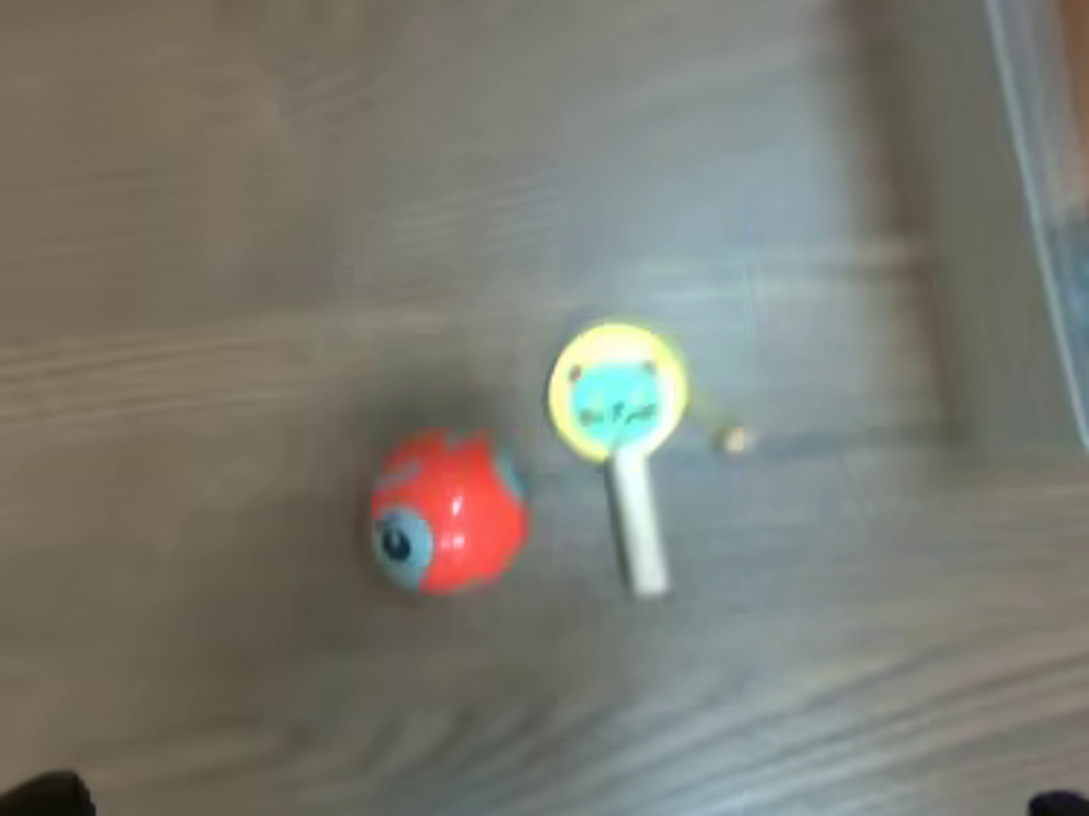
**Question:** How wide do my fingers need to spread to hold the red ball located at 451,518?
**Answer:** 0.05 m

